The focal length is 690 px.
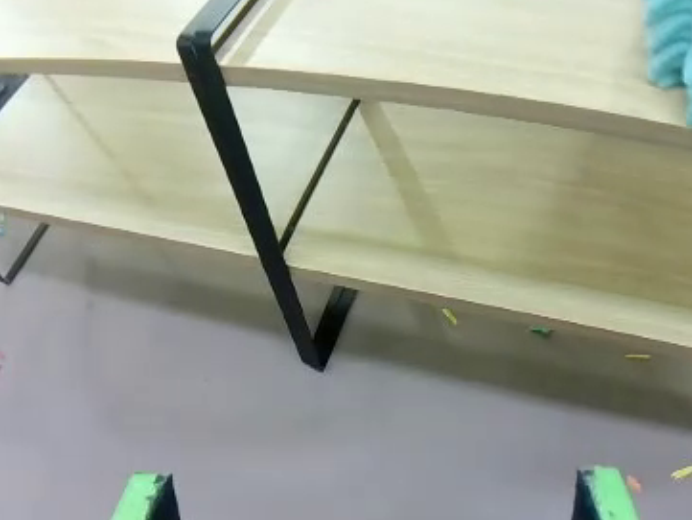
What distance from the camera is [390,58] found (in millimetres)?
348

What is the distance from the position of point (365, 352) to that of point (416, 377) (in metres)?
0.06

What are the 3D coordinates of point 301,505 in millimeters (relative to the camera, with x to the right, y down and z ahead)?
(-38, 207, 560)

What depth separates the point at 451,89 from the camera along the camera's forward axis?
12.94 inches

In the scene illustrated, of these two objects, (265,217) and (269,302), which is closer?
(265,217)

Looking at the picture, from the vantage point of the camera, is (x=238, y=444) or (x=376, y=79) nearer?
(x=376, y=79)

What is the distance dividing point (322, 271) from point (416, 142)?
0.481ft

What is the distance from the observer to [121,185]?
594 mm

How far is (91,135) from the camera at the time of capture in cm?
65.0

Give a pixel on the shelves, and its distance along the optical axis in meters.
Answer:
(480, 18), 0.360 meters

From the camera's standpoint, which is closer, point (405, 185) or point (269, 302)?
point (405, 185)

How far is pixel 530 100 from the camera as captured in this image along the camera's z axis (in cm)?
31.8

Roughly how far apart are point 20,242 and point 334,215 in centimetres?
48.6

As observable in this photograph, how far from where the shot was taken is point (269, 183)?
0.57 meters

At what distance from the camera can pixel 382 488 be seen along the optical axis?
21.98 inches

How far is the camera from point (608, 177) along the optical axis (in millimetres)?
514

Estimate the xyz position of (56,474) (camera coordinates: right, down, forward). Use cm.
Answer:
(-28.1, 20.4, 60.8)

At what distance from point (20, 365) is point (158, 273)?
0.607 ft
